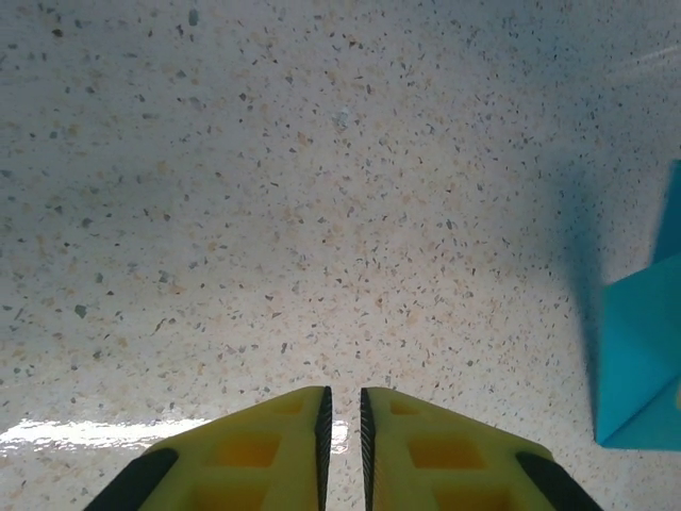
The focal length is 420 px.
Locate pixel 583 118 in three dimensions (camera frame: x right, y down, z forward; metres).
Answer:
(0.141, -0.079, 0.238)

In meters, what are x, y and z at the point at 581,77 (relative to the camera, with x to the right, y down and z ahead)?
(0.138, -0.102, 0.234)

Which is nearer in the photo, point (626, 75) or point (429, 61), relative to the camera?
point (429, 61)

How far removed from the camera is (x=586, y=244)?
252 millimetres

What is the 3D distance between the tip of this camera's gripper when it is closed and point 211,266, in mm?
82

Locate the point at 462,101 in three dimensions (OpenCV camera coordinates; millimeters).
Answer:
(58, -73, 197)

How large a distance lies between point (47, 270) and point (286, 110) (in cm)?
9.9

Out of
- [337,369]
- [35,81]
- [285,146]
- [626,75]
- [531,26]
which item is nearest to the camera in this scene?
[35,81]

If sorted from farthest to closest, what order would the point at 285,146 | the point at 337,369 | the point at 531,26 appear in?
the point at 531,26, the point at 337,369, the point at 285,146

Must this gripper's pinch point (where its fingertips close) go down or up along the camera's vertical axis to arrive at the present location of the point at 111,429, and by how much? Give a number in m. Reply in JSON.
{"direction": "down", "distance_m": 0.026}

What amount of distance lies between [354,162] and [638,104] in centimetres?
21.2

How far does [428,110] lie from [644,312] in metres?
0.162

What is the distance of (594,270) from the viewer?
25.8 cm

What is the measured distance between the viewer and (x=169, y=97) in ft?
0.460

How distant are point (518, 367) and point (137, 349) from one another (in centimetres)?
19.7

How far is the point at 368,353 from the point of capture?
18.7 centimetres

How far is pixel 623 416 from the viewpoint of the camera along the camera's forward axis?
256 mm

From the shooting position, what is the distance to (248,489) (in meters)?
0.056

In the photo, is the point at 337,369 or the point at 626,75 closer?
the point at 337,369

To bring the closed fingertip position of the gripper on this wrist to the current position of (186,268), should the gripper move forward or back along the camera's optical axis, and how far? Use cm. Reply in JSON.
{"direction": "forward", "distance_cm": 5.5}

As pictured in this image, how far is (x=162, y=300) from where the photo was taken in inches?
5.73

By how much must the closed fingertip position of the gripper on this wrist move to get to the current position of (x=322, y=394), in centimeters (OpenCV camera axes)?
(-0.5, -0.6, -1.0)

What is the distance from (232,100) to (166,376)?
102mm

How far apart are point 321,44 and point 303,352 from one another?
0.408ft

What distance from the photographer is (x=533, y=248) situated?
0.230 metres

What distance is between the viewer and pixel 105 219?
0.443ft

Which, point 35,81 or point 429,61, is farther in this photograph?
point 429,61
